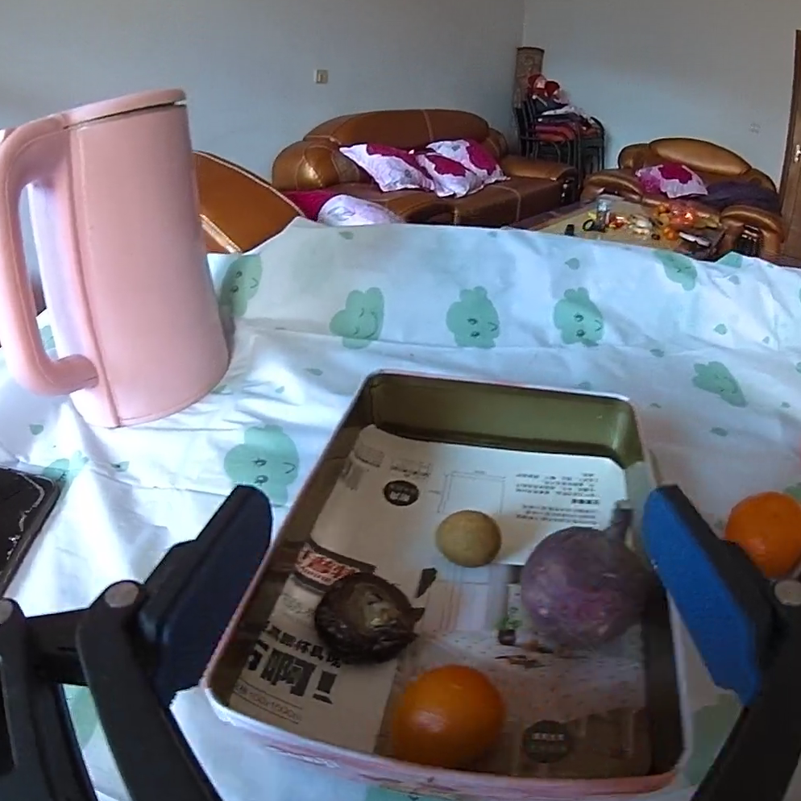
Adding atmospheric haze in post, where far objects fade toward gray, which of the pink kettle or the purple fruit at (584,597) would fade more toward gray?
the pink kettle
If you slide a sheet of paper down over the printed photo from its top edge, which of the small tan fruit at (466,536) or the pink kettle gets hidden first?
the pink kettle
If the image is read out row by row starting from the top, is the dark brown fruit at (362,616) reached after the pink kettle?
yes
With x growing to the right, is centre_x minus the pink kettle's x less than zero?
no
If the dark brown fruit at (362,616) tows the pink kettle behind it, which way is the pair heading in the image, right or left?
right
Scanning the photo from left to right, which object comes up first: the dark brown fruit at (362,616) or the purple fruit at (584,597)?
the dark brown fruit
